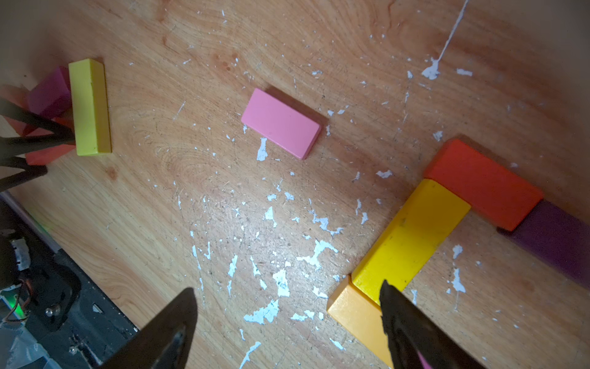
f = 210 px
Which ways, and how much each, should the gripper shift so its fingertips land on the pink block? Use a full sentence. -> The arm brings its fingertips to the pink block by translating the gripper 0.8 centimeters left, 5.3 centimeters up and 10.1 centimeters forward.
